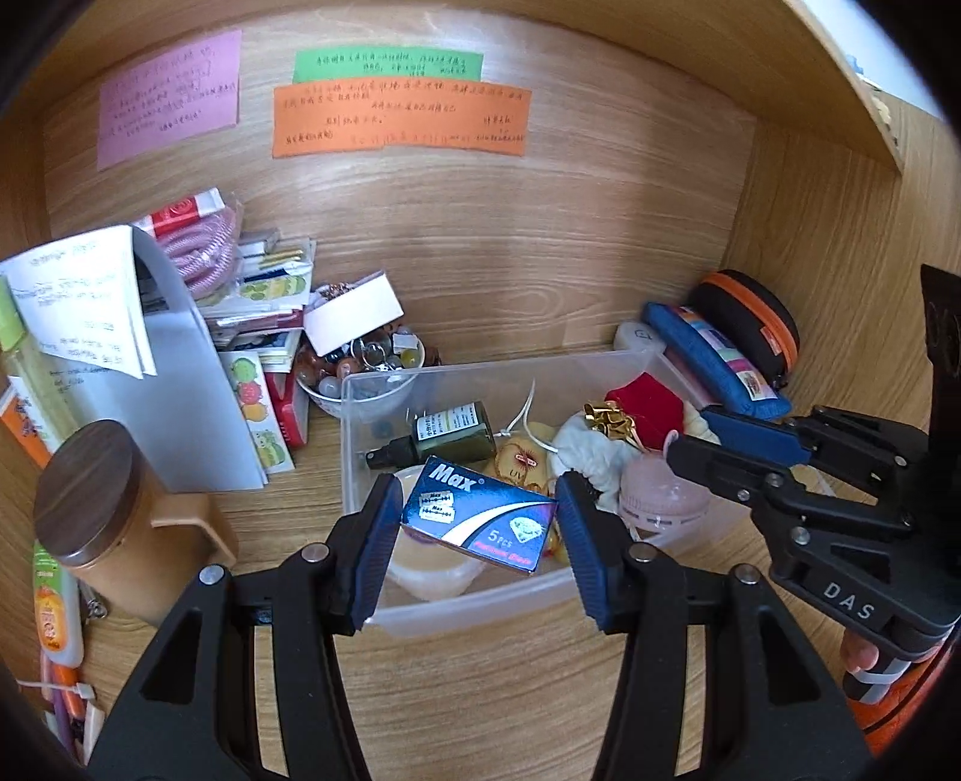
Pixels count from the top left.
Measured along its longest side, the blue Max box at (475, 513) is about 0.046 meters.
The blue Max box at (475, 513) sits 0.115 meters from the camera.
